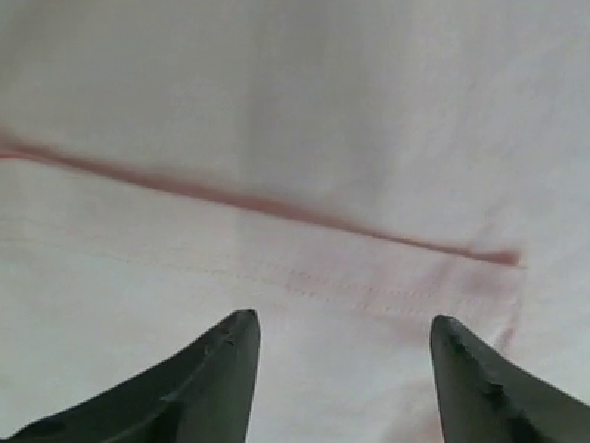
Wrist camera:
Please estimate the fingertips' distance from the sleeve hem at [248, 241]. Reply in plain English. The sleeve hem at [248, 241] lies roughly 2.2 in from the fingertips.
